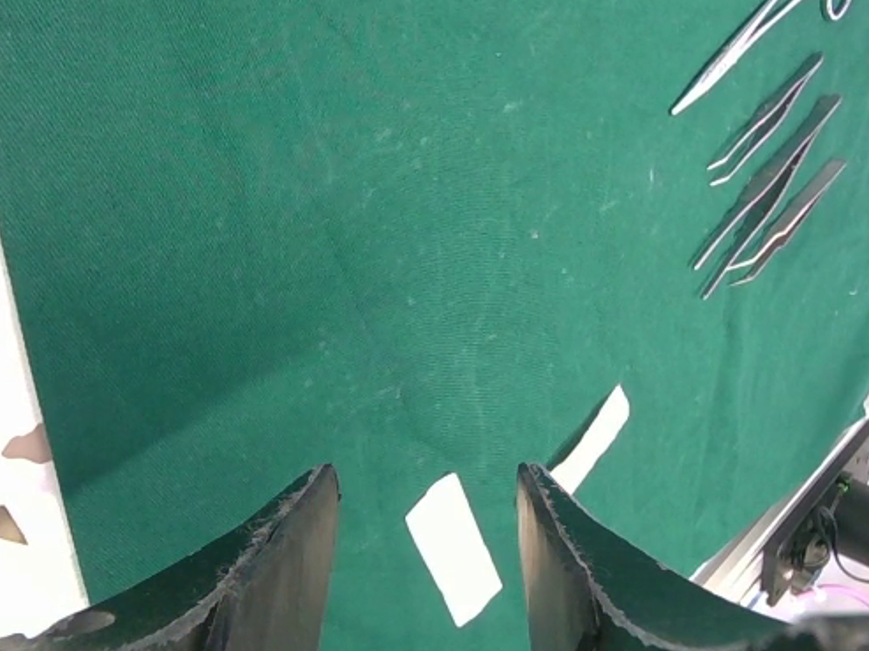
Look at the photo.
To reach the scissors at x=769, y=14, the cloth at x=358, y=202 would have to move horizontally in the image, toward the right.
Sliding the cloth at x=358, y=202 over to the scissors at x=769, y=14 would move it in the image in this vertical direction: up.
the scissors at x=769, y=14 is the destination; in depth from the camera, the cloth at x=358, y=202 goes farther
